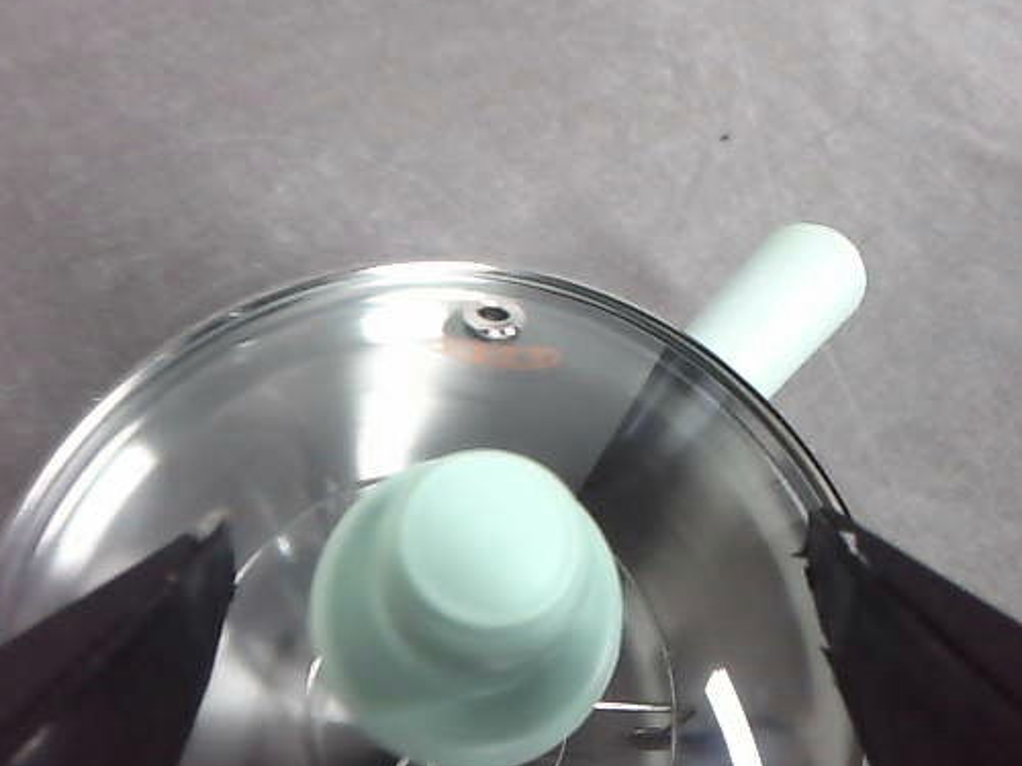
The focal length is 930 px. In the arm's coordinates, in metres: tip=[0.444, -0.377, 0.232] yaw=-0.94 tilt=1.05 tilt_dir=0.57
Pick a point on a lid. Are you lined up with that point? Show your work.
Lid: at (328, 385)
Spot straight below the gripper: (524, 564)
Error right in the image ≈ -0.037 m
Error up in the image ≈ 0.058 m
Image right, in the arm's axes = (cos(yaw), sin(yaw)) = (cos(-0.94), sin(-0.94)) = (0.590, -0.808)
Image up, in the arm's axes = (-sin(yaw), cos(yaw)) = (0.808, 0.590)
Move = error right * image right + error up * image up = -0.037 * (0.590, -0.808) + 0.058 * (0.808, 0.590) = (0.025, 0.064) m
Goal = tip + move = (0.444, -0.377) + (0.025, 0.064) = (0.469, -0.313) m
Length of the move = sqrt(0.025^2 + 0.064^2) = 0.069 m
Lined up (within 0.02 m)? 0.069 >= 0.02, so no
